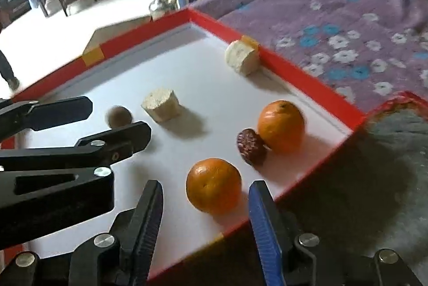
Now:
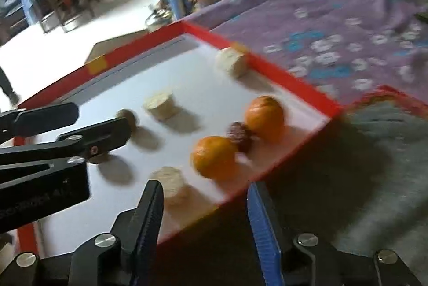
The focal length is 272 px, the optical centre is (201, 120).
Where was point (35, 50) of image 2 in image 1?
[37, 34]
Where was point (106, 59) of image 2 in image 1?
[103, 49]
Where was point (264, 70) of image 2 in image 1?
[277, 68]
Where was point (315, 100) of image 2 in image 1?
[334, 106]
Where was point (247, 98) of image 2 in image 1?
[260, 101]
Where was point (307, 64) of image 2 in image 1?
[323, 62]
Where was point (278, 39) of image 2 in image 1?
[291, 33]
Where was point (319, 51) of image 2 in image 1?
[335, 48]
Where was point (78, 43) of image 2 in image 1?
[80, 28]
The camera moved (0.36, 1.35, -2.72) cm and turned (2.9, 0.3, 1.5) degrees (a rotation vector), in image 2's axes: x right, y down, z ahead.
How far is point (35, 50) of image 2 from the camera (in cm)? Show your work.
Same point in image 1: (37, 34)
Lens distortion: too large to triangulate
Depth by eye ≈ 263.4 cm
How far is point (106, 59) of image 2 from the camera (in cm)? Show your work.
Same point in image 1: (103, 49)
Lens distortion: too large to triangulate
Depth by eye ≈ 33.4 cm
